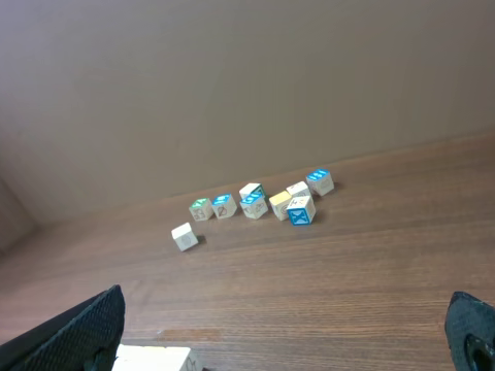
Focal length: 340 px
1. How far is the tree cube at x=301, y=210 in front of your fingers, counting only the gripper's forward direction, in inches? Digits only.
14
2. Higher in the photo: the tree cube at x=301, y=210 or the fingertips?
the tree cube at x=301, y=210
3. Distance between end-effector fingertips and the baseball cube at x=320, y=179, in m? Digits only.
0.44
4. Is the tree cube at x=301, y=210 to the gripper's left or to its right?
right
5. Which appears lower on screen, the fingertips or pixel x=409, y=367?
pixel x=409, y=367
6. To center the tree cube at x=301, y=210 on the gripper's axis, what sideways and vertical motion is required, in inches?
right: 1 and down: 6
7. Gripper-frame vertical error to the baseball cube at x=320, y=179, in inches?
down: 6
